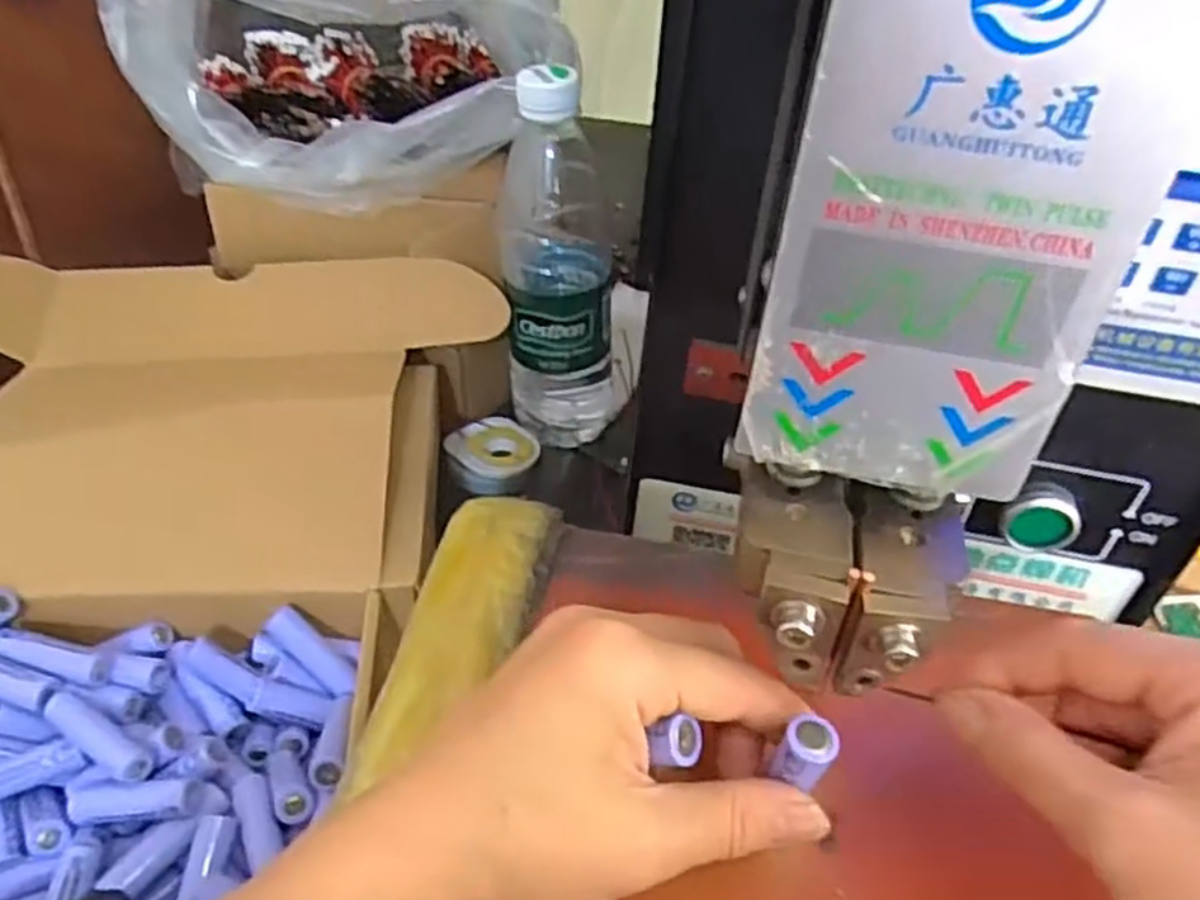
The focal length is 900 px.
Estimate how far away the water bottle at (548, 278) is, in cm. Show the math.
Opposite edges: (538, 63), (572, 448)
Actual span ≈ 22.4 cm
Span in the image = √((572 - 538)² + (448 - 63)²) = 386 px
Distance = focal length × actual span / span in the image = 900 × 22.4 / 386 = 52.2 cm
